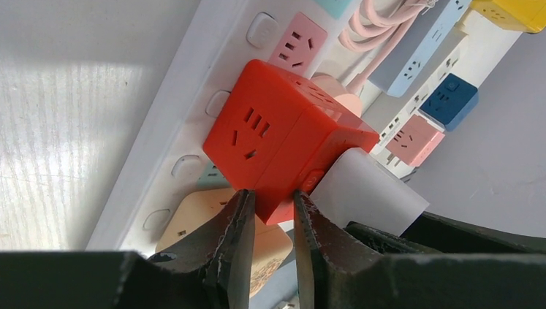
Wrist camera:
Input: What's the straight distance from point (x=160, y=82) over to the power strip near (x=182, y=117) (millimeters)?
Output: About 30 mm apart.
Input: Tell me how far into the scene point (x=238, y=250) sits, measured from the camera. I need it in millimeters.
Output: Maybe 77 mm.
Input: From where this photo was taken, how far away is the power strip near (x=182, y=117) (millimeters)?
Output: Somewhere near 154 mm.
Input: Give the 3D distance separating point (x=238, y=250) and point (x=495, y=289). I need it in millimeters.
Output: About 57 mm, straight-line.
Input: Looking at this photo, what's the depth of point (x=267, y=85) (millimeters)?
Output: It's about 149 mm away.
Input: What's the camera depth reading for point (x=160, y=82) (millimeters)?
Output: Depth: 168 mm.
